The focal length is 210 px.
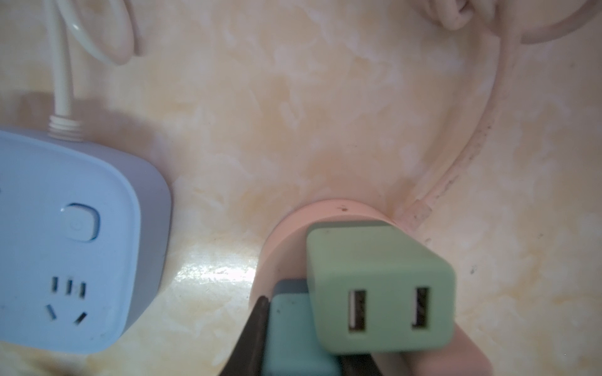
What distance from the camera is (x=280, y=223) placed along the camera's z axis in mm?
125

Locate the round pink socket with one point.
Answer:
(293, 234)

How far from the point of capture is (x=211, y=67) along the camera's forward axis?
110 millimetres

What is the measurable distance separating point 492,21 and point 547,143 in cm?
7.5

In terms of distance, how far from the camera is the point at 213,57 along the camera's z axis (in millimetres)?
109

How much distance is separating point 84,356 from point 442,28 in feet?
0.93

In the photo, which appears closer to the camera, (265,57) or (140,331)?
(265,57)

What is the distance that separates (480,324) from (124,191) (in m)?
0.23

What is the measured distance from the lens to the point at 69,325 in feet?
0.33

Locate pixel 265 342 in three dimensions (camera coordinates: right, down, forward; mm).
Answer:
(-11, 47, 70)

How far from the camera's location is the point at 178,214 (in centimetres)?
12.2

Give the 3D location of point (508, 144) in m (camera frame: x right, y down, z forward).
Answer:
(0.124, -0.025, 0.124)

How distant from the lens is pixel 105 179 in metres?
0.09

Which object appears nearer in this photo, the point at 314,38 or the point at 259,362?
the point at 259,362

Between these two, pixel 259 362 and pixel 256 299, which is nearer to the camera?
pixel 259 362

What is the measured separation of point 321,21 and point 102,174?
4.81 inches

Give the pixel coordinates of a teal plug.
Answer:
(292, 325)

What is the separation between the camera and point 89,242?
9.3cm

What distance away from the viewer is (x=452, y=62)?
0.377 feet
